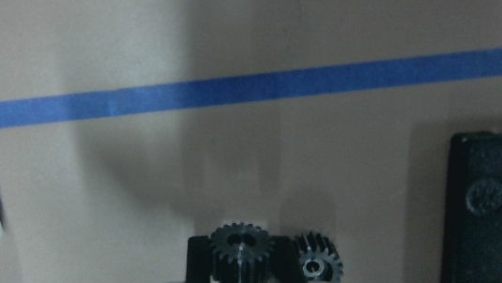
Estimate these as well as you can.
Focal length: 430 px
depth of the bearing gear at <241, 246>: 144 millimeters.
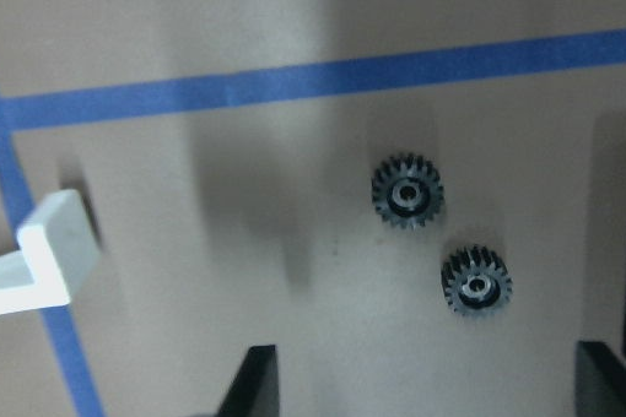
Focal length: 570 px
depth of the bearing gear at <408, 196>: 174 millimeters.
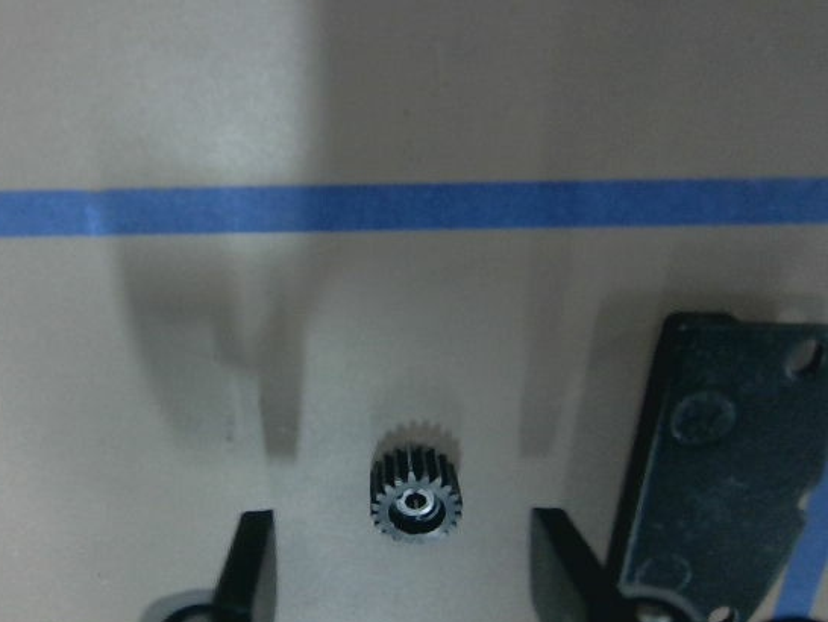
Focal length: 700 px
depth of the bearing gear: 167 millimeters.
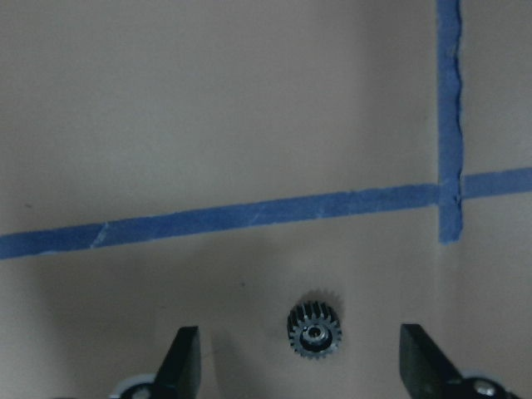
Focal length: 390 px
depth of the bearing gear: 164 millimeters.
